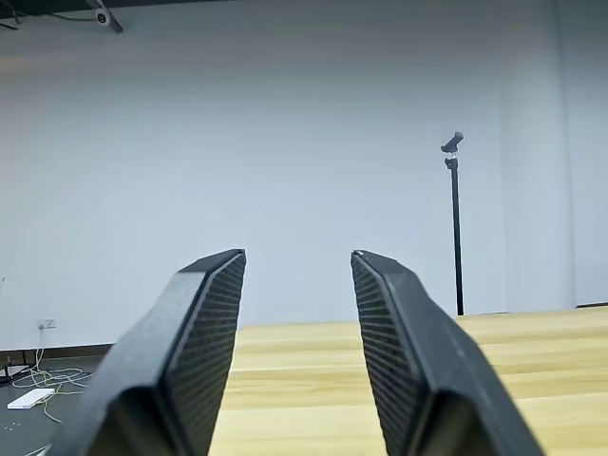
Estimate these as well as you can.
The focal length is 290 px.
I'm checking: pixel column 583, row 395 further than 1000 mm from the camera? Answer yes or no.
no
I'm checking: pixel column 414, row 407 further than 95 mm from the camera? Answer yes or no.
no
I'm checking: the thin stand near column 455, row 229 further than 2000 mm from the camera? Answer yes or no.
no
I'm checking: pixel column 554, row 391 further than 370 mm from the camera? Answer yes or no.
yes
